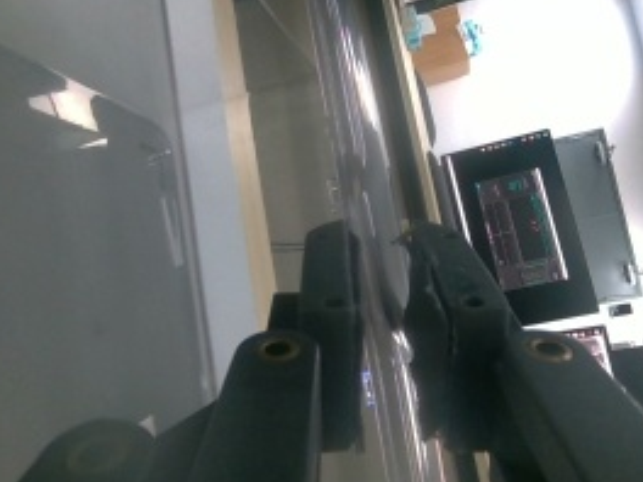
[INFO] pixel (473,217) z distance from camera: 5.7 ft
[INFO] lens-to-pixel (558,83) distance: 13.1 ft
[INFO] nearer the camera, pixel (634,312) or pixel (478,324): Pixel (478,324)
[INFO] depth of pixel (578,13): 13.2 ft
